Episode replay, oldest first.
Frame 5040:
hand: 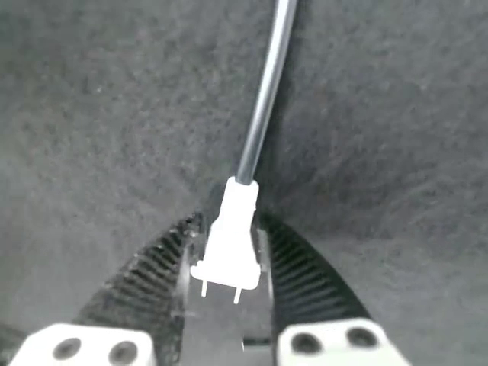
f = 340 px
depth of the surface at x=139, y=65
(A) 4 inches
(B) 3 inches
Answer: (A) 4 inches
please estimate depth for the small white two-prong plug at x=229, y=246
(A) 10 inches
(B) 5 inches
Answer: (B) 5 inches
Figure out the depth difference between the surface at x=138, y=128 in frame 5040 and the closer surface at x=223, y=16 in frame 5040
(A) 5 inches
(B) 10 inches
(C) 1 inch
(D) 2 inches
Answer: (C) 1 inch
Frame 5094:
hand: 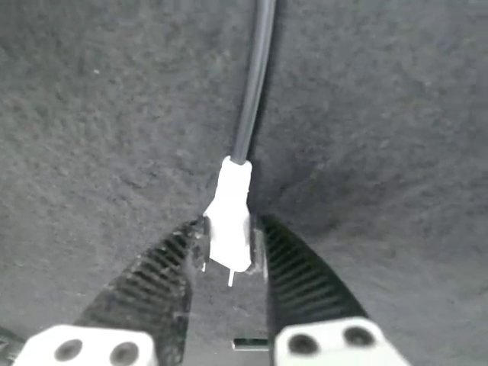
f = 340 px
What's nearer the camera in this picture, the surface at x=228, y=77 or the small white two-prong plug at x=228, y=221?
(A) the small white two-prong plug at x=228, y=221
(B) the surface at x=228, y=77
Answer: (B) the surface at x=228, y=77
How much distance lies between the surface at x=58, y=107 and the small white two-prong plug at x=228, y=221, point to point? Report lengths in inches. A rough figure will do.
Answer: 3 inches
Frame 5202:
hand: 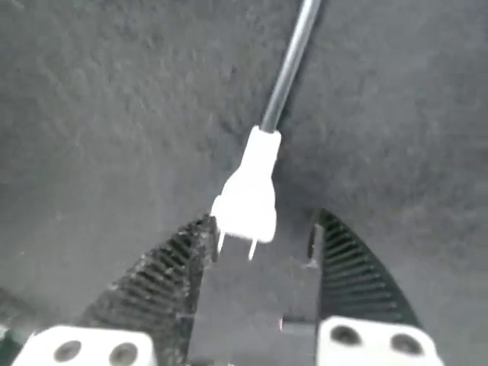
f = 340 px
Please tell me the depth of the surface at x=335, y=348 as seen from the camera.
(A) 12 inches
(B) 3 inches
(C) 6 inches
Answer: (B) 3 inches
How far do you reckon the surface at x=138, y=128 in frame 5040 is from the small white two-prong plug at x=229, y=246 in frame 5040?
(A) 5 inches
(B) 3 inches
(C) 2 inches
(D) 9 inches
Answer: (C) 2 inches
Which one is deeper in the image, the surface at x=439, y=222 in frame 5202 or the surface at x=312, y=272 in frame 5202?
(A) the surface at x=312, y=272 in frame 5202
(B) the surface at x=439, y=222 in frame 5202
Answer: (A) the surface at x=312, y=272 in frame 5202
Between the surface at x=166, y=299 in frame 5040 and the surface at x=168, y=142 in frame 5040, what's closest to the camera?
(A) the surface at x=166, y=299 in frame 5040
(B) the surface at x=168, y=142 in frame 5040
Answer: (A) the surface at x=166, y=299 in frame 5040
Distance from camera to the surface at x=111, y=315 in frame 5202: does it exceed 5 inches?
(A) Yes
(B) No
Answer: (B) No
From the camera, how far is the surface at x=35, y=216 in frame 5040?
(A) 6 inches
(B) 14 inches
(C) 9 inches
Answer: (A) 6 inches
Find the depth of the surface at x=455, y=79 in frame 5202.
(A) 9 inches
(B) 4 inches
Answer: (B) 4 inches
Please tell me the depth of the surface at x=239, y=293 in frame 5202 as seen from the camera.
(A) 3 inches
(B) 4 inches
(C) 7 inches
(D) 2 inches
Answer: (C) 7 inches
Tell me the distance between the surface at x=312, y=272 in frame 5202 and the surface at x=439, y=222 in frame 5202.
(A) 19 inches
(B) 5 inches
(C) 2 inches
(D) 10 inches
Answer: (C) 2 inches
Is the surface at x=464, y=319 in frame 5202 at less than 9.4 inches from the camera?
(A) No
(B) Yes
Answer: (B) Yes
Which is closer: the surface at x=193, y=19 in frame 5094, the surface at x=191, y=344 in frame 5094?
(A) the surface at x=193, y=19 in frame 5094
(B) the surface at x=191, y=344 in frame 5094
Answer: (A) the surface at x=193, y=19 in frame 5094
